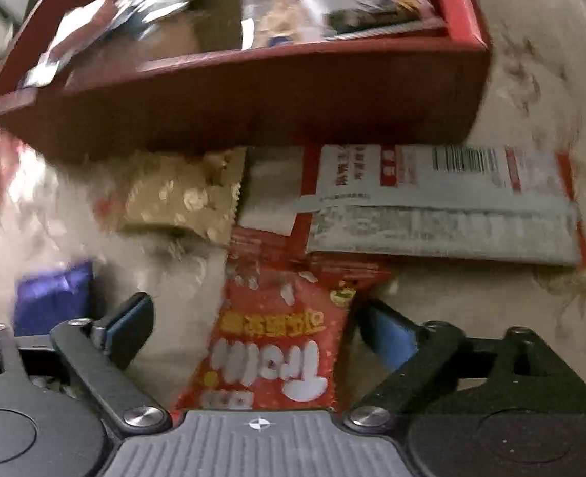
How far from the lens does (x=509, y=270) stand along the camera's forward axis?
0.14 meters

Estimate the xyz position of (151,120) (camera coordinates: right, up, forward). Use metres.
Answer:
(-0.069, 0.058, 0.173)

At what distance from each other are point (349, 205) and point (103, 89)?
12.1cm

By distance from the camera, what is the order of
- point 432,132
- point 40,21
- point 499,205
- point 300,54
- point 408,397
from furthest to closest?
1. point 40,21
2. point 432,132
3. point 499,205
4. point 300,54
5. point 408,397

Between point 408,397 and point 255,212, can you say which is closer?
point 408,397

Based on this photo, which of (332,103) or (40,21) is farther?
(40,21)

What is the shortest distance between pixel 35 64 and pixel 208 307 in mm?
213

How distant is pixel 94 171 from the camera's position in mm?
212

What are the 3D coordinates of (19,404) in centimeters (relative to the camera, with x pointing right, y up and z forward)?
(-4.7, -3.0, 5.0)

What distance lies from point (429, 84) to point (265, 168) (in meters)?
0.09

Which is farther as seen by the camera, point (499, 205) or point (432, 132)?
point (432, 132)

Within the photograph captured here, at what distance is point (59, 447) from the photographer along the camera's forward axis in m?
0.04

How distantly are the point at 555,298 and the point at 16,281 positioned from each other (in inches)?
11.87

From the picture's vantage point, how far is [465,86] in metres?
0.13

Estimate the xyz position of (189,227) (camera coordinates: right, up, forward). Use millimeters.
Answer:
(-50, 5, 182)

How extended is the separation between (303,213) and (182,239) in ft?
0.20

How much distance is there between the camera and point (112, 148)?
0.20 metres

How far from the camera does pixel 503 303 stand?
0.14 m

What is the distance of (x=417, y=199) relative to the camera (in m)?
0.15

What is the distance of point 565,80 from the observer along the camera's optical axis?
159mm

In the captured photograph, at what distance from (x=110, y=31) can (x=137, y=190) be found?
0.09 metres

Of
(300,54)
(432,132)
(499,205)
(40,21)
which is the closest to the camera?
(300,54)

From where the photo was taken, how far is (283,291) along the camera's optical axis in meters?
0.16
